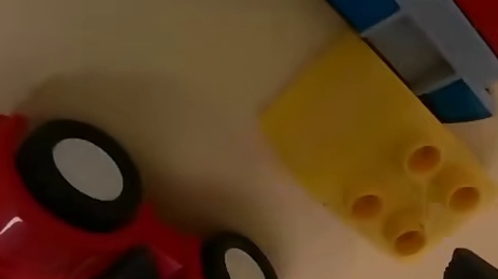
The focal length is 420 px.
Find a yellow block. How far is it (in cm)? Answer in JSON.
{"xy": [358, 143], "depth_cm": 9.3}
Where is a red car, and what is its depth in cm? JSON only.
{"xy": [9, 272], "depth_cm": 7.6}
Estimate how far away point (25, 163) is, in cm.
7.8
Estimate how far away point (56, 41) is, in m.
0.090
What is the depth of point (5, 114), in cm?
9.6
